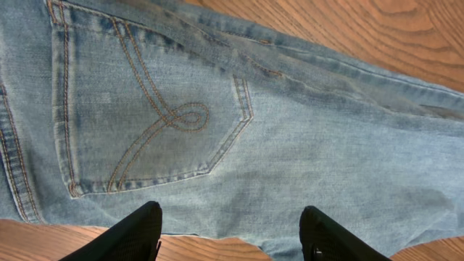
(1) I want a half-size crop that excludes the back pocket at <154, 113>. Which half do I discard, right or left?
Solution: left
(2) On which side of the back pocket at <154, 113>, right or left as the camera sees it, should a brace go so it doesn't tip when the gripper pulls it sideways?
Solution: right
